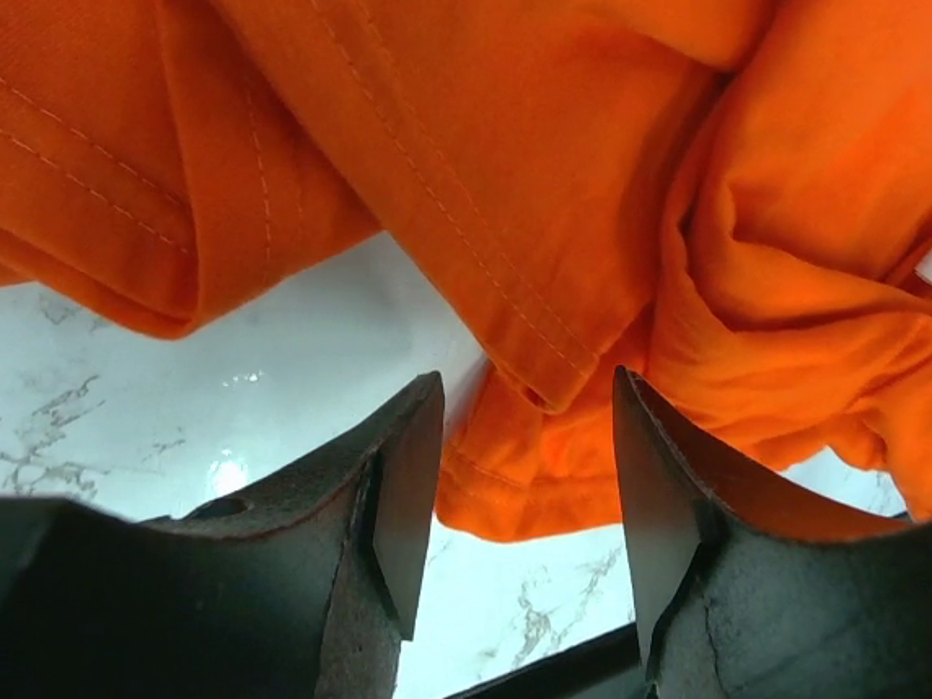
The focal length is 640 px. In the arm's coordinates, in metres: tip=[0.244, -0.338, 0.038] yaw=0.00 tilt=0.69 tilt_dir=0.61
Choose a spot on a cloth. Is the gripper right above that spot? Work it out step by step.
Cloth: pixel (675, 149)
Going straight down, the gripper lands at: (507, 375)
Offset right in the picture ≈ 0.051 m
Offset up in the picture ≈ 0.047 m
Picture right, in the arm's axes = (cos(yaw), sin(yaw)) = (cos(0.00), sin(0.00)) = (1.000, 0.000)
Picture up, in the arm's axes = (-sin(yaw), cos(yaw)) = (0.000, 1.000)
Move = offset right · picture right + offset up · picture up = 0.051 · (1.000, 0.000) + 0.047 · (0.000, 1.000) = (0.051, 0.047) m
Goal = tip + move = (0.244, -0.338) + (0.051, 0.047) = (0.295, -0.291) m
Distance to move = √(0.051² + 0.047²) = 0.069 m
Lined up (within 0.02 m)? 0.069 ≥ 0.02, so no
